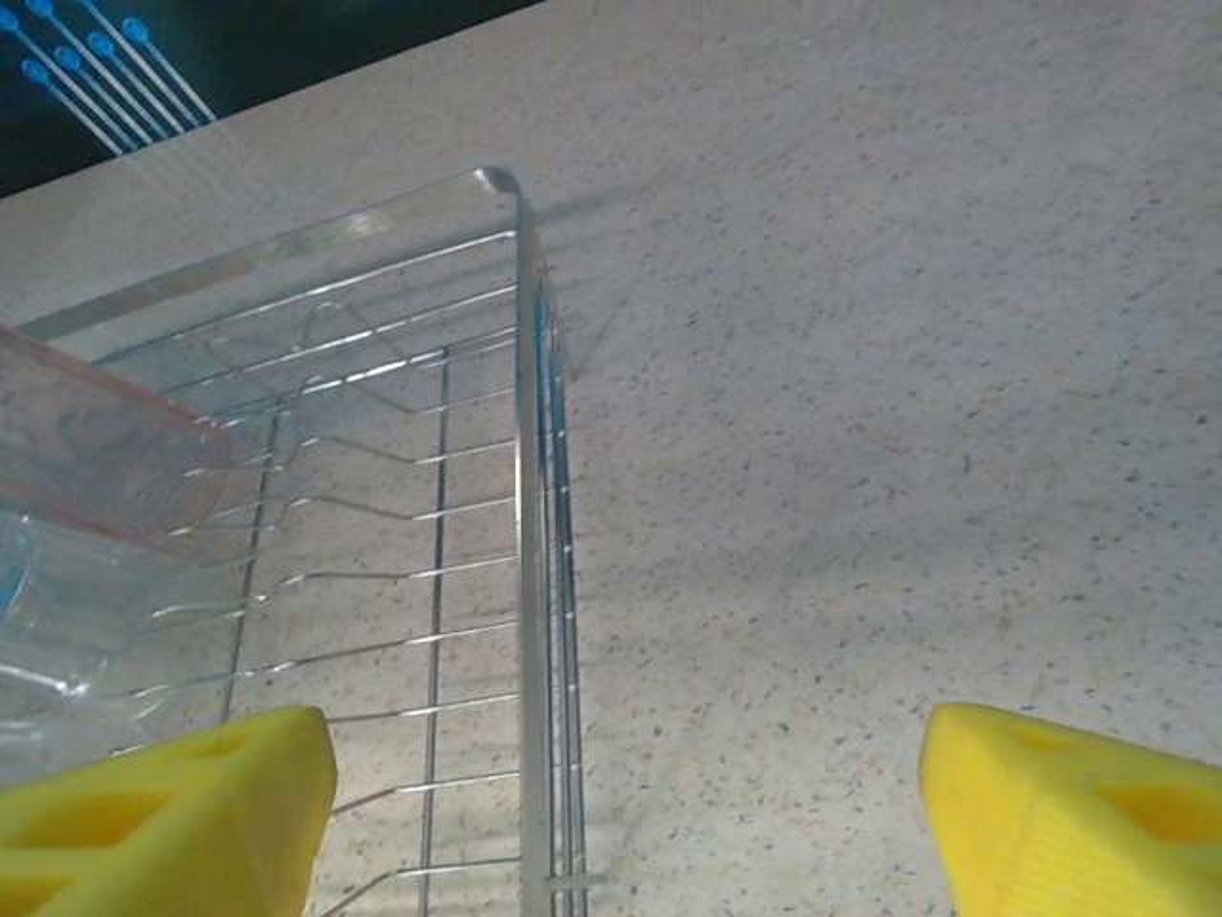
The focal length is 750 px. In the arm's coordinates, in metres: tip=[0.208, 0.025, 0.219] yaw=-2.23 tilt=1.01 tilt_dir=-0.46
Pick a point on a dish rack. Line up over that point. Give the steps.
Dish rack: pixel (384, 549)
Going straight down, the gripper lands at: (804, 836)
Offset right in the image: about -0.196 m
Offset up in the image: about 0.138 m
Image right, in the arm's axes = (cos(yaw), sin(yaw)) = (cos(-2.23), sin(-2.23)) = (-0.612, -0.790)
Image up, in the arm's axes = (-sin(yaw), cos(yaw)) = (0.790, -0.612)
Move = offset right * image right + offset up * image up = -0.196 * (-0.612, -0.790) + 0.138 * (0.790, -0.612) = (0.229, 0.070) m
New position = tip + move = (0.208, 0.025) + (0.229, 0.070) = (0.437, 0.095) m
Length of the move = sqrt(0.229^2 + 0.070^2) = 0.239 m
Lined up before the move (within 0.02 m)? 0.239 >= 0.02, so no
